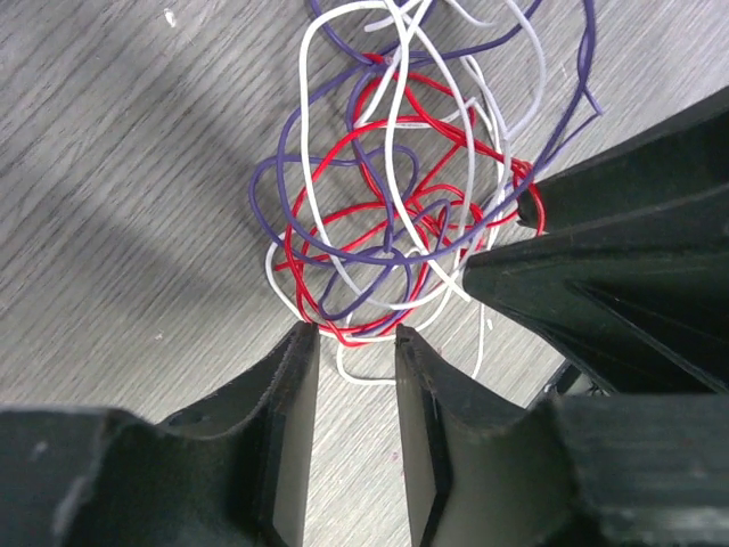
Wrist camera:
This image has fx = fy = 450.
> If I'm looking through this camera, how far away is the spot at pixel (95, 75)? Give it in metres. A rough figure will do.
0.11 metres.
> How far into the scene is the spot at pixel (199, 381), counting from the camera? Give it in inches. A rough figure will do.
6 inches.
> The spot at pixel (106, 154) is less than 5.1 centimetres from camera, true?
No.
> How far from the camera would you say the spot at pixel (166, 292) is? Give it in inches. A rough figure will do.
5 inches.
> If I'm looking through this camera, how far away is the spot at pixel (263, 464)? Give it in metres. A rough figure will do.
0.06 metres.
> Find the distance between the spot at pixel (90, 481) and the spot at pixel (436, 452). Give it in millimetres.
46 millimetres.
